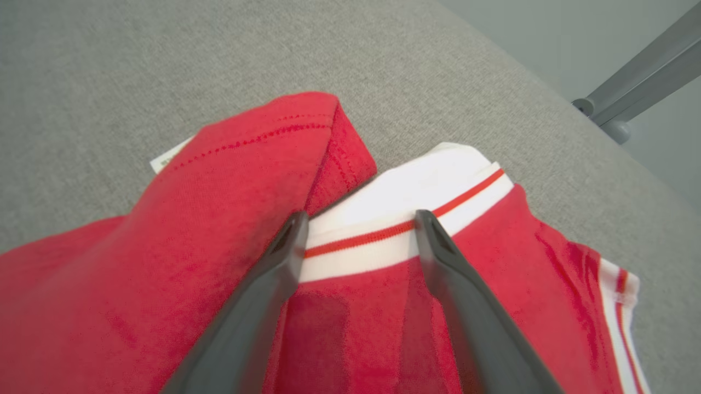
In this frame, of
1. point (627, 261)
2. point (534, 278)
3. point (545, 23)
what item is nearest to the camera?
point (534, 278)

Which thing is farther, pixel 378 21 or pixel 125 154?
pixel 378 21

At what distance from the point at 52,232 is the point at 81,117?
60 mm

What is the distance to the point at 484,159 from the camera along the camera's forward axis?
142mm

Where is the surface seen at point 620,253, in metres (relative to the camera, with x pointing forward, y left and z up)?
(0.149, -0.156, -0.033)

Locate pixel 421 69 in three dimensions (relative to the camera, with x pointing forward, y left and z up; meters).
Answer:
(0.182, -0.049, 0.086)

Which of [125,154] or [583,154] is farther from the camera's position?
[583,154]

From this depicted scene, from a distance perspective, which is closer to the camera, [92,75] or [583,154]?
[92,75]

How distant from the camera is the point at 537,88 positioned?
21.0 centimetres

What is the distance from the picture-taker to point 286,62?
0.163m

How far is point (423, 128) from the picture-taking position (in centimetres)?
15.8

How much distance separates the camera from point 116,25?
15.7 centimetres

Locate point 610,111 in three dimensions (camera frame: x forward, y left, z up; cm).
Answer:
(41.3, -41.7, 13.4)

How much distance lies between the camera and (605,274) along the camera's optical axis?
0.406 feet

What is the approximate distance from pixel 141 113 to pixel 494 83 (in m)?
0.225

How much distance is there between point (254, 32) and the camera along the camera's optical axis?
169 mm

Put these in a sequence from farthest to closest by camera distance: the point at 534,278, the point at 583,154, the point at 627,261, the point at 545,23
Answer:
the point at 545,23, the point at 583,154, the point at 627,261, the point at 534,278

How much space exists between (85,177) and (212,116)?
63mm

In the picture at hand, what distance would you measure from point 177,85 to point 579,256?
0.225 metres

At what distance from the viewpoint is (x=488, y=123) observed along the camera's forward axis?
0.172 metres

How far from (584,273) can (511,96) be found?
0.424ft

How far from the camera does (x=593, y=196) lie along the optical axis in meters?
0.165

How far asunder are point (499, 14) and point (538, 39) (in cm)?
7.5
